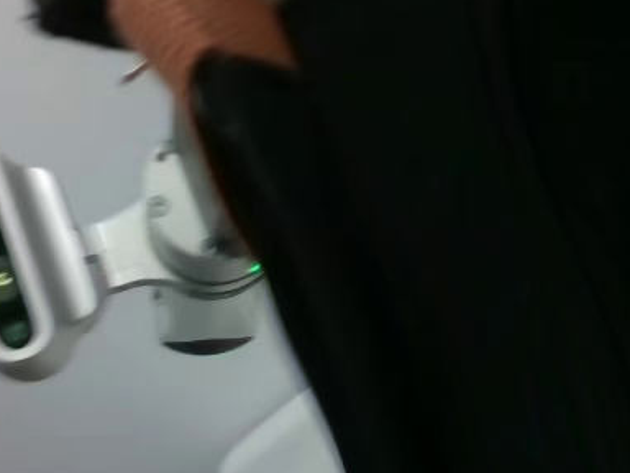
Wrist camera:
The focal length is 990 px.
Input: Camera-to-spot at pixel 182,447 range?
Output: 0.858 m
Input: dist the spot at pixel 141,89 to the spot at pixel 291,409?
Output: 0.290 m
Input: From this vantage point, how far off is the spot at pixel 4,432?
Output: 0.832 m
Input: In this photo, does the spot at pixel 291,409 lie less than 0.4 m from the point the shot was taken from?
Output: No
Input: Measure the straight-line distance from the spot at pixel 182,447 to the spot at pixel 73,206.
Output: 0.226 m
